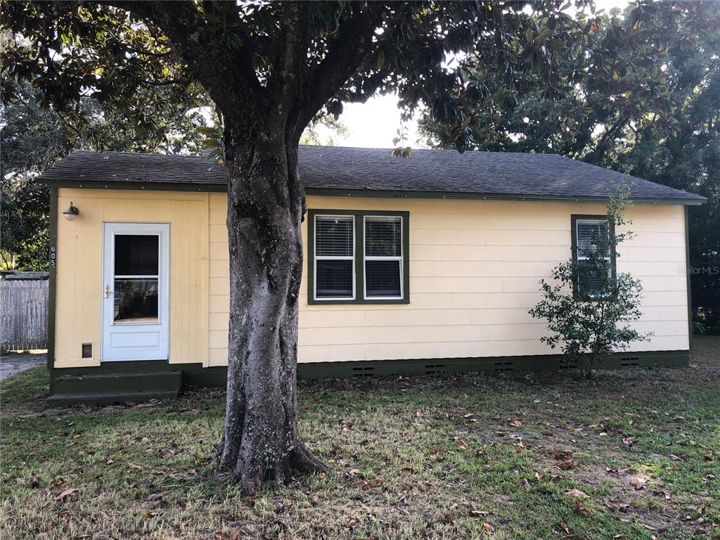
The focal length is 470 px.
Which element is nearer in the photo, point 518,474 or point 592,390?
point 518,474

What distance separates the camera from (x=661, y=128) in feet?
19.5

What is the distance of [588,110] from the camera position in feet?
18.9

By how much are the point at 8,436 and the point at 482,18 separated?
6780 mm

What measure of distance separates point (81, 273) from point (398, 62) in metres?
5.46

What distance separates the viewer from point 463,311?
8.23 m

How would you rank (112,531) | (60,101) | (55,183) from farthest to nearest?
(55,183)
(60,101)
(112,531)

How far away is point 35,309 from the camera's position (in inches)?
454

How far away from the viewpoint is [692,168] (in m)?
14.4

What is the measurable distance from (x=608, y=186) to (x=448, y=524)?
7857 millimetres

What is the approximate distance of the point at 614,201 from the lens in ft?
24.1

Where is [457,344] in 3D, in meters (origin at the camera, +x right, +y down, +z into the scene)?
(1.70, 1.30, 8.20)

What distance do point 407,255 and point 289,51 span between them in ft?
15.6

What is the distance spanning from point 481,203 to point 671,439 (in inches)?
185

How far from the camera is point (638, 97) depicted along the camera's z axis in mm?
5555

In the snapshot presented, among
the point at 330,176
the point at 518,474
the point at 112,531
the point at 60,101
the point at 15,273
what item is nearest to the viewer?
the point at 112,531

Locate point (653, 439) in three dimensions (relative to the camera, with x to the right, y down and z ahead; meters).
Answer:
(3.02, 1.75, 4.82)

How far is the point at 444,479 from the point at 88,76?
6.26m

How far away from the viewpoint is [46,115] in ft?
48.0

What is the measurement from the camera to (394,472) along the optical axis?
3957 millimetres

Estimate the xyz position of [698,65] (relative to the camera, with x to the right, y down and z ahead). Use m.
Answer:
(10.10, -6.10, 13.98)

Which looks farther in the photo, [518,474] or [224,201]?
[224,201]

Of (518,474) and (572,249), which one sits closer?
(518,474)
